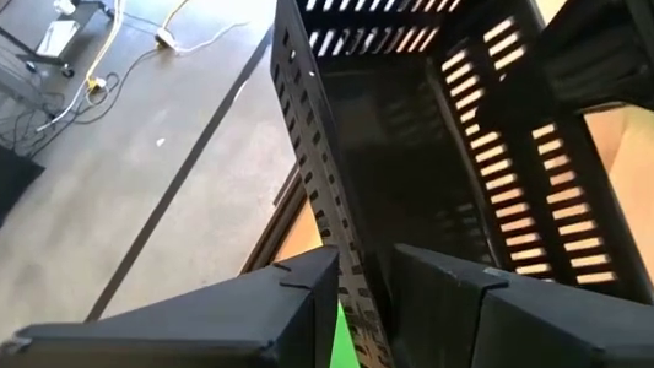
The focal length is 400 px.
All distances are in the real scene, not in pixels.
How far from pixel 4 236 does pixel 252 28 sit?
5.889ft

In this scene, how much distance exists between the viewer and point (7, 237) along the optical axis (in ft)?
7.103

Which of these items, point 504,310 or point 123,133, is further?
point 123,133

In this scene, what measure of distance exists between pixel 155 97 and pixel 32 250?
1021 millimetres

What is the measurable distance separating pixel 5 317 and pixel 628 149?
243.4 cm

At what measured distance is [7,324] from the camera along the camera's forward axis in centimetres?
182.5

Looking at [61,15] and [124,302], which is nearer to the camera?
[124,302]

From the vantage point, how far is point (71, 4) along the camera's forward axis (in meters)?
2.947

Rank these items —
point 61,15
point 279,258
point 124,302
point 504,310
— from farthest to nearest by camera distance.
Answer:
point 61,15
point 124,302
point 279,258
point 504,310

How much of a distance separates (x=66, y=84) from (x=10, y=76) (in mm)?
313

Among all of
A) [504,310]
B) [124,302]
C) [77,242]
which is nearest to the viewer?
[504,310]

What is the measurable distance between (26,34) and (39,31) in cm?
17.2

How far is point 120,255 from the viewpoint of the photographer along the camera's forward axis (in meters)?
1.748

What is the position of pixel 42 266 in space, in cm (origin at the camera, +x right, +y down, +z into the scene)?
(-139.6, 40.6, 192.2)

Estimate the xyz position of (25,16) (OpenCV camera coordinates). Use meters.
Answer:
(-2.383, -1.321, 3.157)

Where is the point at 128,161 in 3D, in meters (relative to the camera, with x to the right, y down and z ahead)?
(-1.036, -0.118, 2.071)

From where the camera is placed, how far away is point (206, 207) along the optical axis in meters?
1.696

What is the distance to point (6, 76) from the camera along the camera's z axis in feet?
8.007

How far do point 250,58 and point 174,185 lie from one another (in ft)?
2.542

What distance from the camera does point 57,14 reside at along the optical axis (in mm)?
2937

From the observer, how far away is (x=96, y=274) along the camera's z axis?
68.83 inches

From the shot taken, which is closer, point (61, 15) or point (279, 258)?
point (279, 258)

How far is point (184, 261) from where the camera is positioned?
5.228 feet
